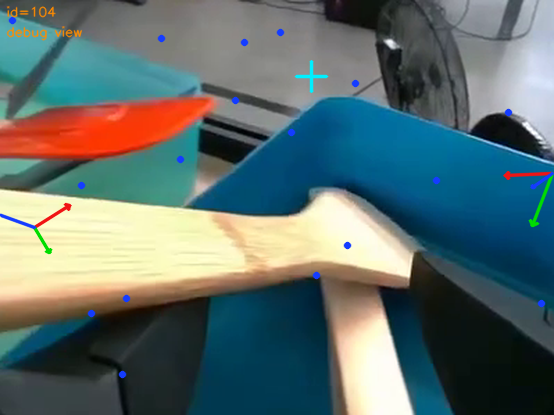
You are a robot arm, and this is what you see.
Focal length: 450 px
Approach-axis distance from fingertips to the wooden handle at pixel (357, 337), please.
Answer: Roughly 21 mm ahead of the tips.
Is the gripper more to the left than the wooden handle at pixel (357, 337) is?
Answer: yes
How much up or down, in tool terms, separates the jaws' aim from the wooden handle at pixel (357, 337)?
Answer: That's 37 mm down, gripper frame.
